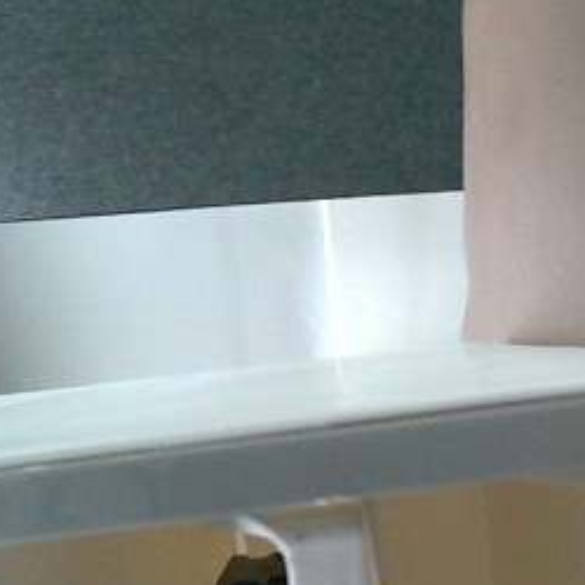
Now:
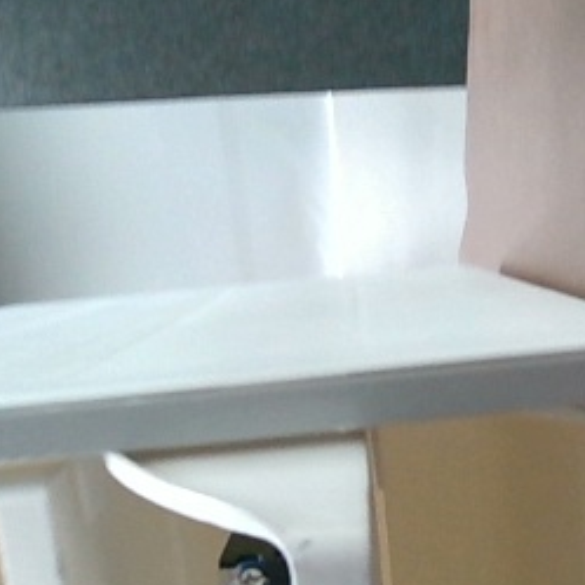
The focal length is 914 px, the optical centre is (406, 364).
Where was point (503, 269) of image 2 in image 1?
[514, 339]
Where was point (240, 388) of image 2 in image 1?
[185, 446]
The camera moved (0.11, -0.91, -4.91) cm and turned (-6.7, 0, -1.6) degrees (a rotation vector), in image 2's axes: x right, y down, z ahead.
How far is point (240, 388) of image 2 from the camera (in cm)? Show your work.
In image 1: (185, 446)
Lens distortion: small
Corrected for the turn = (185, 446) rotated by (6.7, 0, 1.6) degrees = (185, 333)
Disparity in x = 185 - 240 = -55 px
Pixels from centre = 185 - 406 = -221 px
Depth = (focal length * move right - pixels from centre * move ahead) / disparity = (914 * 0.11 - (-221) * (-4.91)) / (-55) = (100.54 - 1085.11) / (-55) = -984.57 / (-55) = 17.9 cm
